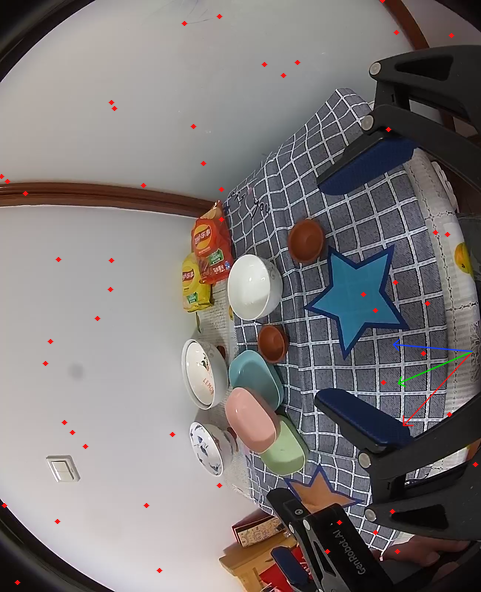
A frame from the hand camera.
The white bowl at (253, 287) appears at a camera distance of 468 millimetres.
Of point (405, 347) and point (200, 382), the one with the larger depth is point (200, 382).
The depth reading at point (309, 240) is 377 millimetres.
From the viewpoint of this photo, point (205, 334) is 666 millimetres away.
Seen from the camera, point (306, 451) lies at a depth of 347 millimetres.
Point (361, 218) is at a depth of 304 millimetres.
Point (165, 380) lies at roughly 619 millimetres from the camera.
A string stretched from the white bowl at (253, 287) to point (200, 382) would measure 363 millimetres.
